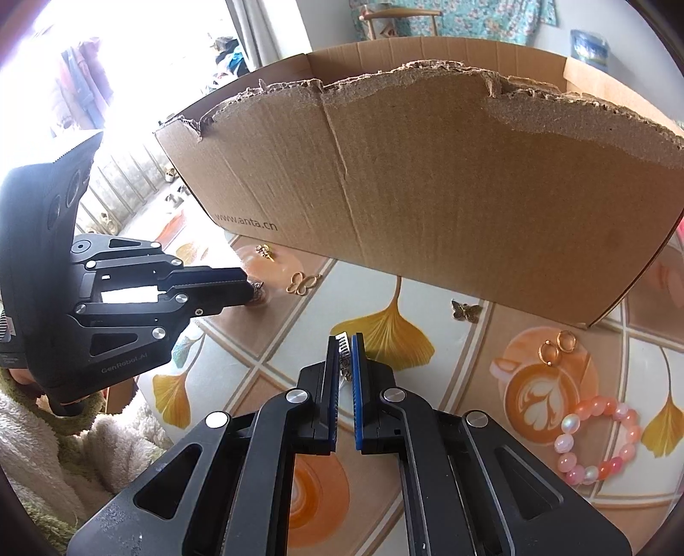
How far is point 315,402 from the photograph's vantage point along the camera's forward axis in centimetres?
8.1

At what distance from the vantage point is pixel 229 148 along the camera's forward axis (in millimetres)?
118

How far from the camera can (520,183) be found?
6.9cm

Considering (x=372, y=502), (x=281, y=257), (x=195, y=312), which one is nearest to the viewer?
(x=372, y=502)

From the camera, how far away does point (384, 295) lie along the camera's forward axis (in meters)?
0.15

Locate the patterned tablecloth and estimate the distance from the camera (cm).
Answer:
(397, 333), 13.2 cm

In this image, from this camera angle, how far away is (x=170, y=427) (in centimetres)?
12.2

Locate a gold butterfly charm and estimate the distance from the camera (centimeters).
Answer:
(302,282), 16.6 centimeters

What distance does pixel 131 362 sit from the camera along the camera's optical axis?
0.09 m

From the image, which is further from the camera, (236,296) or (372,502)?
(236,296)

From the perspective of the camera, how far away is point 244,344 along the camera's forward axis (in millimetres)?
149

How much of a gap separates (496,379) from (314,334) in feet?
0.33

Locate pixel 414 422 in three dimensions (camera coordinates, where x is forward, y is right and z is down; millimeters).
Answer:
(69, 19, 42)

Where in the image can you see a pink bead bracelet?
[599, 440]

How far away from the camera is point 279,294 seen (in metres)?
0.17

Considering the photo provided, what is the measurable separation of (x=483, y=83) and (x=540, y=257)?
72mm

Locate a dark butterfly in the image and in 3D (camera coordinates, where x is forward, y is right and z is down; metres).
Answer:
[466, 310], at (0.130, 0.062, 0.016)

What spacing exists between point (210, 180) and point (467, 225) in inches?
6.42

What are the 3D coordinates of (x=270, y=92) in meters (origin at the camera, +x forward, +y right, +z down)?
(0.079, -0.031, -0.073)

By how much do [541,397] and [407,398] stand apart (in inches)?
3.05

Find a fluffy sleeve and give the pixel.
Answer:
(64, 448)

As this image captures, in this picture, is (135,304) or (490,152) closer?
(490,152)
